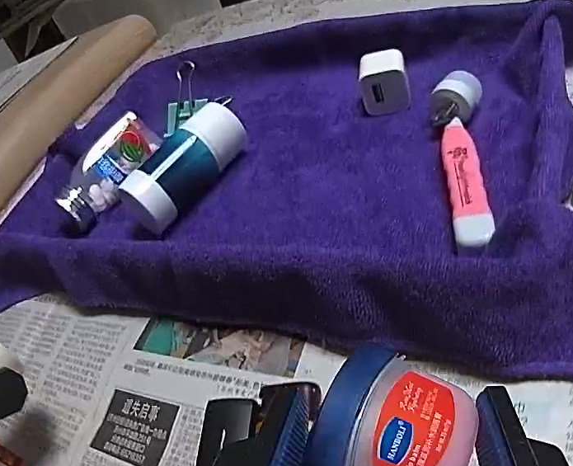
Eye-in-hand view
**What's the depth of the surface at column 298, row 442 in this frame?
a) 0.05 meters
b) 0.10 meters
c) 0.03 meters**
b

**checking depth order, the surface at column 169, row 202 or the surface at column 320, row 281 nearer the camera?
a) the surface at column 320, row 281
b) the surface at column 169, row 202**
a

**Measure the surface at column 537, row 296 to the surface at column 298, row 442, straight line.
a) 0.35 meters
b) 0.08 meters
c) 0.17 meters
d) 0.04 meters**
b

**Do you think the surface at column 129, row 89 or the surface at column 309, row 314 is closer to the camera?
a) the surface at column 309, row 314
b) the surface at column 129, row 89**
a

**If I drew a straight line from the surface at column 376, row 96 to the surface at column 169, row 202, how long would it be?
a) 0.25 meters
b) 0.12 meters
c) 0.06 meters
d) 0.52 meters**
b

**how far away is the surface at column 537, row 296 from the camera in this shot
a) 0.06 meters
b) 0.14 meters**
b

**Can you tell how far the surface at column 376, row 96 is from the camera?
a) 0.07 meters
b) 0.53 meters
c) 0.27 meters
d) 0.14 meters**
c

